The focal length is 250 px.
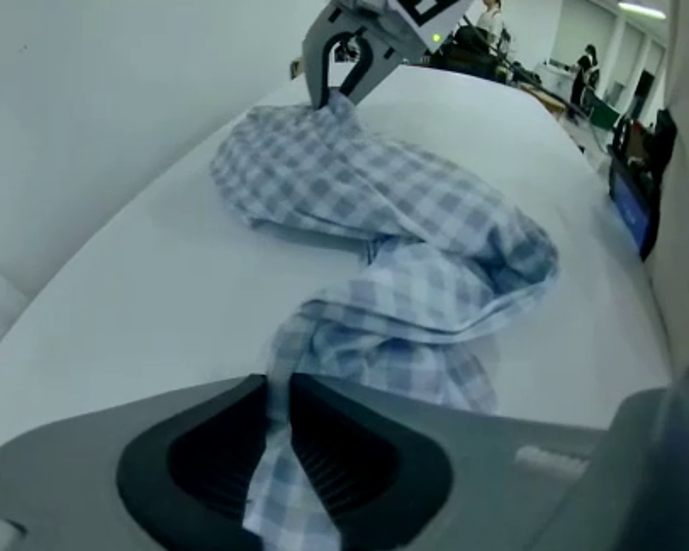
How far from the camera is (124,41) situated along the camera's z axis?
17.7 centimetres

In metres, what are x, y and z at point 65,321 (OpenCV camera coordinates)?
(-0.228, 0.047, 0.136)

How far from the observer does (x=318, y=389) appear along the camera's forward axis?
95 millimetres

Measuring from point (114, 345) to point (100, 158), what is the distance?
0.258 meters

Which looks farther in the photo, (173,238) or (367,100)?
(367,100)

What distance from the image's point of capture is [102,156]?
0.697ft

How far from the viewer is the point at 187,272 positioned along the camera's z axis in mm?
179

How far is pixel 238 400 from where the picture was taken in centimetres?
8.0

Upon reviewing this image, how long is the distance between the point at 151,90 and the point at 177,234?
28.2 centimetres

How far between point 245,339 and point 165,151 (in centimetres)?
37.1

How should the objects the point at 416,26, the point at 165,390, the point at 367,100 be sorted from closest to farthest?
the point at 165,390, the point at 416,26, the point at 367,100

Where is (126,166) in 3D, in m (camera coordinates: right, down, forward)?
(-0.298, -0.151, 0.255)

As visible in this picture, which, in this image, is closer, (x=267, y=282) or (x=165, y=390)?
(x=165, y=390)

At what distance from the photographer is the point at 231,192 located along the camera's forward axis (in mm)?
224

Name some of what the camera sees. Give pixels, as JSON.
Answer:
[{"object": "fabric", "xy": [421, 234]}]

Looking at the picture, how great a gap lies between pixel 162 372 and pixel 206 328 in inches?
1.64

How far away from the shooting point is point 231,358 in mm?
147

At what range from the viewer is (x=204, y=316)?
16.0 centimetres
